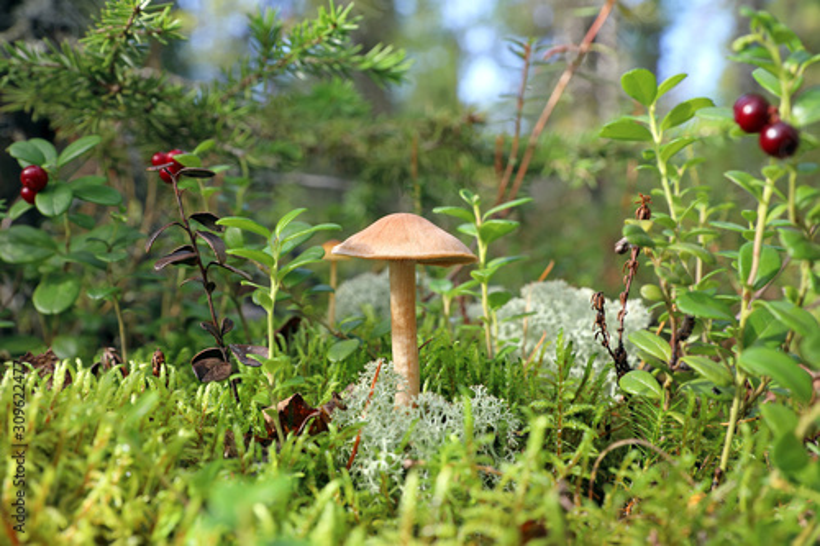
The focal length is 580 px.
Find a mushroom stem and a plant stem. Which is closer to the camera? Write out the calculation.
Mushroom stem: pixel (404, 328), depth ≈ 15.5 cm
Plant stem: pixel (743, 322), depth ≈ 12.4 cm
Depths: 12.4 < 15.5
Answer: plant stem
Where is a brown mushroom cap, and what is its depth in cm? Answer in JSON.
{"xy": [407, 243], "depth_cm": 13.7}
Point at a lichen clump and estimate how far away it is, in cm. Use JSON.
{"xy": [415, 427], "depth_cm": 14.3}
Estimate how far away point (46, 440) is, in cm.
12.0
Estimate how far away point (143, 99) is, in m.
0.209
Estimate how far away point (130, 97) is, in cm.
20.9
